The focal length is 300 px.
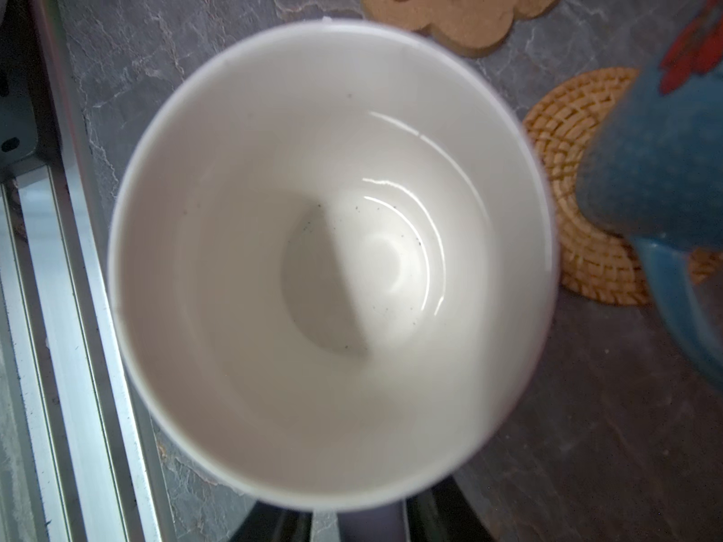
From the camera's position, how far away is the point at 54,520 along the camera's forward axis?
0.155 meters

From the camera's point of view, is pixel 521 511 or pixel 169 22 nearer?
pixel 521 511

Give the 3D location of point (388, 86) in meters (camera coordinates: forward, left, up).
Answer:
(0.068, -0.006, 0.039)

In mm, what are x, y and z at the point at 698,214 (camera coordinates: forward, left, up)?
(86, -93, 15)

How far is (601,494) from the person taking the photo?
0.141m

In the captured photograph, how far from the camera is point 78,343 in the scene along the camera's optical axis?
0.162 meters

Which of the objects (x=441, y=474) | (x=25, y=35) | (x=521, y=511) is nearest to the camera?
(x=441, y=474)

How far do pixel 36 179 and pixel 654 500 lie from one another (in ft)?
1.146

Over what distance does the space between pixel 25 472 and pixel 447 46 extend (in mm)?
303

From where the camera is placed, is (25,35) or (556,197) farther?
(25,35)

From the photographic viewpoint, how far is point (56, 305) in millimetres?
164

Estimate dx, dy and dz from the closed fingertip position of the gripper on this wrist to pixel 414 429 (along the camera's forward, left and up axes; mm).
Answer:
(-32, -14, 17)

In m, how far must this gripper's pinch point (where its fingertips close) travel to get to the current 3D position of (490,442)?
0.085

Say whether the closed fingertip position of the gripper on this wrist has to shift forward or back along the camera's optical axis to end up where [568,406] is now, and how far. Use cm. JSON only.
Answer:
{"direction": "forward", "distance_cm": 4.9}

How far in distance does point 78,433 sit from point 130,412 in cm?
3.0

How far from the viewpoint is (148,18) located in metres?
0.172

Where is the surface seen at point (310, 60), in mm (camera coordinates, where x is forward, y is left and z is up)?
(65, 11, 43)

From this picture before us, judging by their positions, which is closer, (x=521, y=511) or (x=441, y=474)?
(x=441, y=474)

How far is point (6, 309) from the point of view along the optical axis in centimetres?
16.4

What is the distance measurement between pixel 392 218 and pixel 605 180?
8.1cm

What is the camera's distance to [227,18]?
0.168 m

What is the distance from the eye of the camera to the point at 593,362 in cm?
14.5

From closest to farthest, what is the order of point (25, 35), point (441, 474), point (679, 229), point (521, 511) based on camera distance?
1. point (441, 474)
2. point (679, 229)
3. point (521, 511)
4. point (25, 35)

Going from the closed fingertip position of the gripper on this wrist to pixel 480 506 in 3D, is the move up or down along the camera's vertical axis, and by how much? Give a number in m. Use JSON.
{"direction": "down", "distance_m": 0.053}

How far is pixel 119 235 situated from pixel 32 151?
17.2 cm

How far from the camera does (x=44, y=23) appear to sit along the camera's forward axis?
0.174m

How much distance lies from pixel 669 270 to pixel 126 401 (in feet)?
0.805
